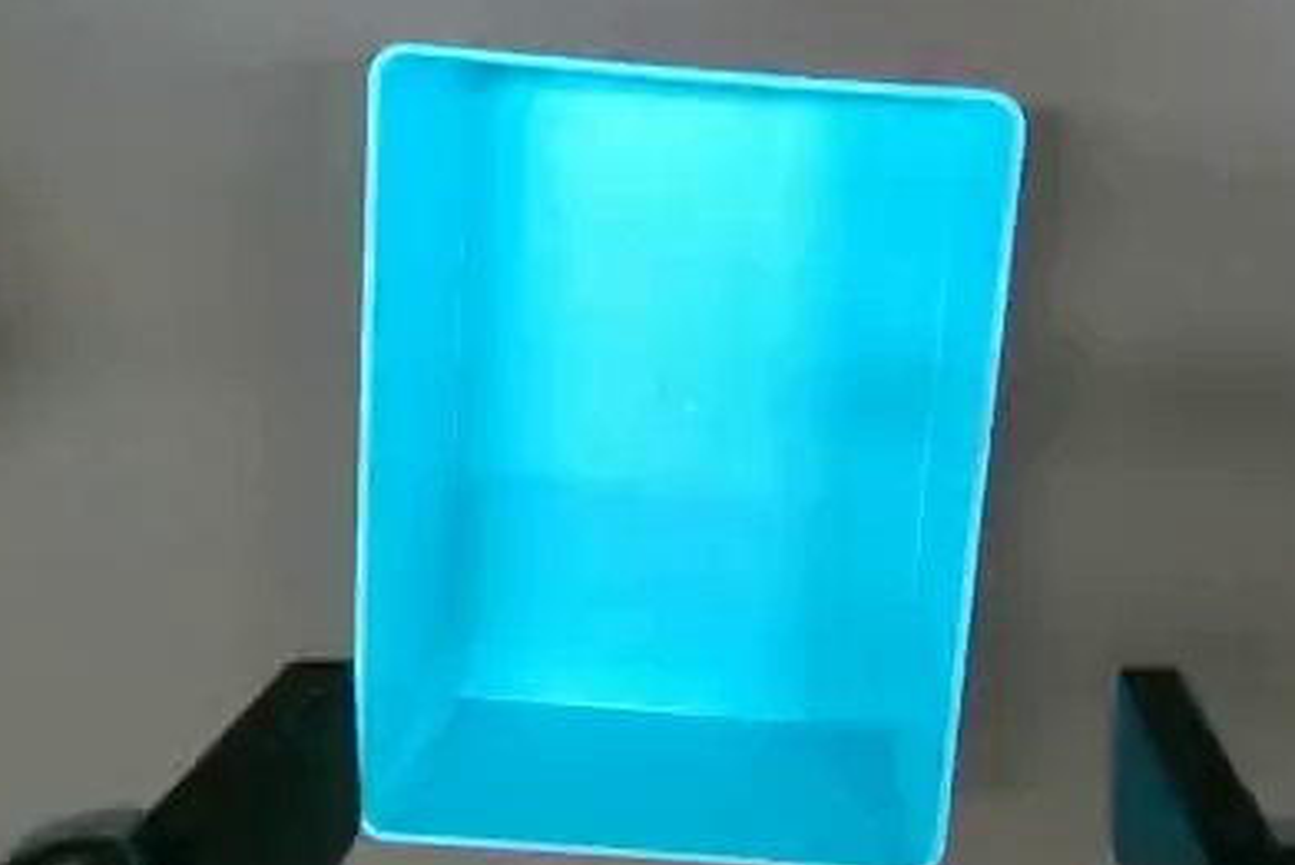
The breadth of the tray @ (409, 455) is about 24.4cm.
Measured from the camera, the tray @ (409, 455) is 53.7cm away.
